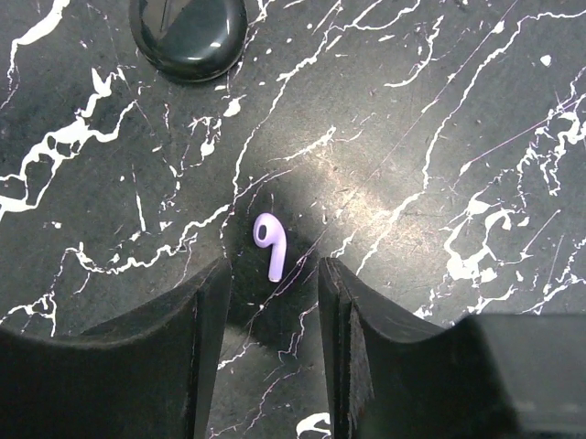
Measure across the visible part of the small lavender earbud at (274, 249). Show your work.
Real size ~ 2.9 cm
Endpoints: (261, 214), (282, 270)
Apparent size = sqrt((282 - 261)**2 + (270 - 214)**2) = 60 px
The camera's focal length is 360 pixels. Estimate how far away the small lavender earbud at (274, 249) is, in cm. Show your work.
Distance from the camera = focal length * real size / apparent size = 360 * 2.9 / 60 = 17.4 cm
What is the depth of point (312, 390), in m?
0.18
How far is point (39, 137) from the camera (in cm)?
16.9
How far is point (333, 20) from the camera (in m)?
0.16
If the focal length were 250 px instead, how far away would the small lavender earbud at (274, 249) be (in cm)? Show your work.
Distance from the camera = focal length * real size / apparent size = 250 * 2.9 / 60 = 12.1 cm
